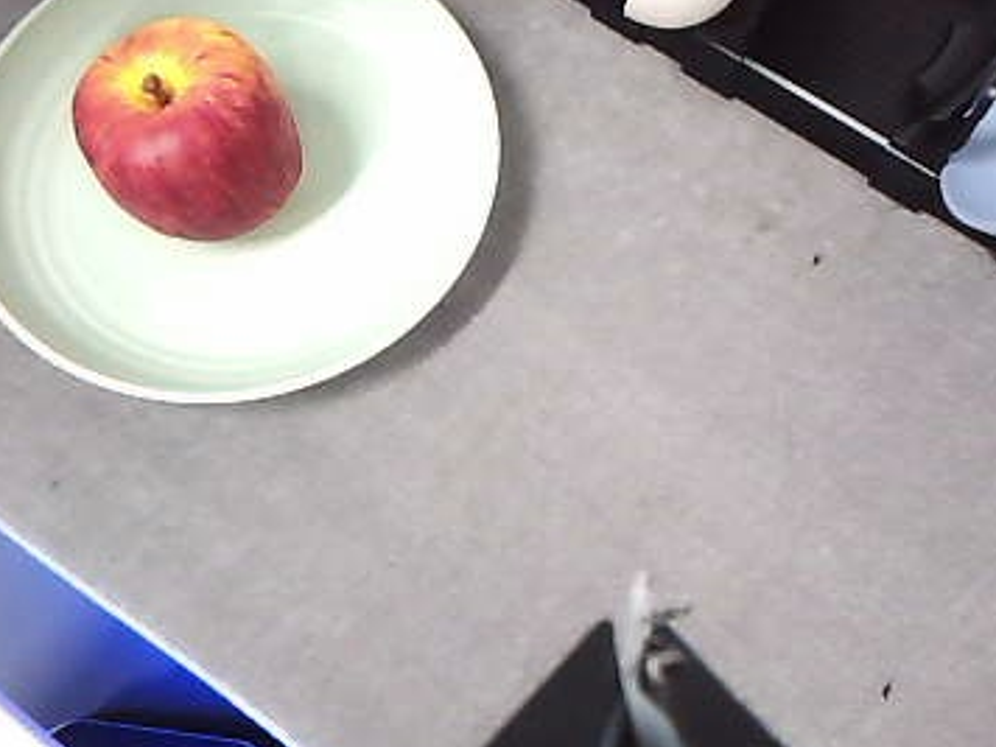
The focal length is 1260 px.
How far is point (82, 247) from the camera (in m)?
0.472
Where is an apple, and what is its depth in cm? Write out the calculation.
Pixel: (186, 124)
Endpoints: (101, 181), (279, 82)
Size in pixels = sqrt((279 - 101)**2 + (181 - 82)**2) = 204 px
Real size ~ 6.9 cm
Depth = focal length * real size / size in pixels = 1260 * 6.9 / 204 = 42.6 cm
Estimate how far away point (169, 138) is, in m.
0.419
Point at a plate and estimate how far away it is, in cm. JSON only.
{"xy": [387, 166], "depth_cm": 49.2}
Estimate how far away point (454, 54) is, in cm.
49.5
